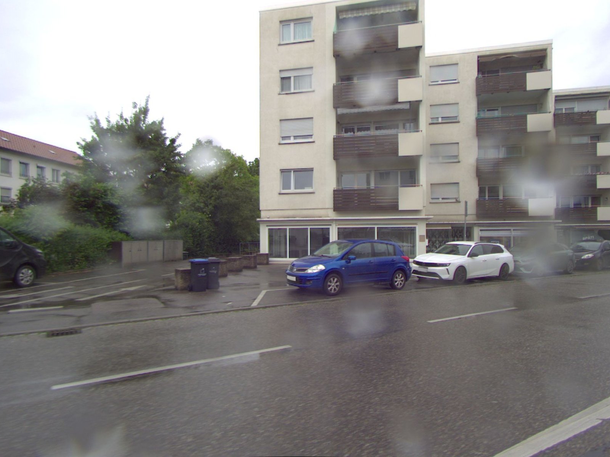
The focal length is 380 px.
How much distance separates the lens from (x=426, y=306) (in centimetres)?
1323

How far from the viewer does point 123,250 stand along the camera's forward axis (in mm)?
18265

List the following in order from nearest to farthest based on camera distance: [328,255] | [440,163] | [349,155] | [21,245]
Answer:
[328,255] < [21,245] < [349,155] < [440,163]

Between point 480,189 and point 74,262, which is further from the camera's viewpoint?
point 480,189

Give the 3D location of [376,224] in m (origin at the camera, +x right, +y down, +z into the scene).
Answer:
(3.85, -0.23, 20.41)

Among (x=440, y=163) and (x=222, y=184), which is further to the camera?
(x=222, y=184)

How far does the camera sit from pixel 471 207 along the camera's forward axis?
27.0 m

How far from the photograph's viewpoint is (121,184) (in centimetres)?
2329

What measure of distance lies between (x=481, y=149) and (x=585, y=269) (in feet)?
42.9

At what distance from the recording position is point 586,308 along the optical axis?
8166mm

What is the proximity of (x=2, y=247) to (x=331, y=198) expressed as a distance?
47.1 ft

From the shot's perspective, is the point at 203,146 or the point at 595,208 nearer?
the point at 595,208

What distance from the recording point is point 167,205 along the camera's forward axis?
911 inches

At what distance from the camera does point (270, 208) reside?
21.6m

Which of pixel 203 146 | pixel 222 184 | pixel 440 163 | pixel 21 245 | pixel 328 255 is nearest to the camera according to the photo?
pixel 328 255

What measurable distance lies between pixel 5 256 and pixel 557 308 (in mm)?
14572

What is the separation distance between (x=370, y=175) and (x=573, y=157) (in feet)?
85.0

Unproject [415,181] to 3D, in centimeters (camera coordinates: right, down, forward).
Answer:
(610, -251, 2090)

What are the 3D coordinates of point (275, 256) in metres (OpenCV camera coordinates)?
(-1.68, 1.56, 21.40)

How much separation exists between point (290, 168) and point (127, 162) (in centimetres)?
987

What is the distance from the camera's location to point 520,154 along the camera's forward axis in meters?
26.1

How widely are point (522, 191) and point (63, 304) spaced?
97.3ft

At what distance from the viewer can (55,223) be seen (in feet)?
48.1
